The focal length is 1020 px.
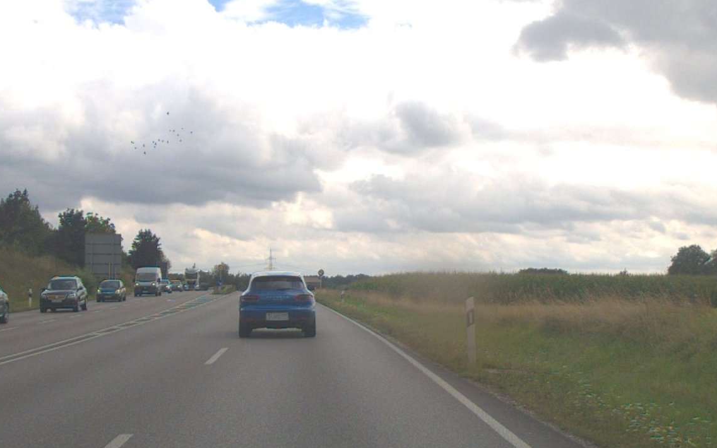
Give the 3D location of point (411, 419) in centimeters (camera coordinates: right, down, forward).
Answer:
(54, 189, 1029)

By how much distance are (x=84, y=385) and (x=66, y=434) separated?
4520mm

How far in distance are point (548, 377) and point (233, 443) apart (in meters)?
6.88

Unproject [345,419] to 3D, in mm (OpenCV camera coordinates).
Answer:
(-130, 1903, 10350)

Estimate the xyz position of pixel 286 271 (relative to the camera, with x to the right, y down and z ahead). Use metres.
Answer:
(-1.73, 1.10, 24.65)

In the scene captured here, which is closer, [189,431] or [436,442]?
[436,442]

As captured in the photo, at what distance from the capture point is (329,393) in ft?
41.2

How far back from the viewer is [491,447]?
8686 mm

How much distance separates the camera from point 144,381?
47.0 feet

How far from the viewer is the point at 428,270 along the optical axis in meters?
79.5

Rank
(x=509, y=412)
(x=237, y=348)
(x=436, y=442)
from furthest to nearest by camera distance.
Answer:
(x=237, y=348) → (x=509, y=412) → (x=436, y=442)

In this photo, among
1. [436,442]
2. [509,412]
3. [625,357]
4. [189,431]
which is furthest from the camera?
[625,357]

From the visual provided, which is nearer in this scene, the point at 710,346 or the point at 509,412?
the point at 509,412

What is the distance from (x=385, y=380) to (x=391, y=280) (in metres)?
62.2

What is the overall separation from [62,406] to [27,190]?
7007 centimetres

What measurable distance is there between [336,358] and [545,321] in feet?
24.0

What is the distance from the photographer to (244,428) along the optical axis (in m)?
9.65

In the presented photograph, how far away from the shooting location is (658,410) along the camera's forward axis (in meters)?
11.4

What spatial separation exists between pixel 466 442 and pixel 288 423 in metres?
1.94

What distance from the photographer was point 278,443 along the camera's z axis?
8.80m

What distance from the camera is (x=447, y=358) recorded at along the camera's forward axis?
17506 mm

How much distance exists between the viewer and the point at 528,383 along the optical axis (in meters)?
13.8

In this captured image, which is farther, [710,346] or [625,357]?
[625,357]
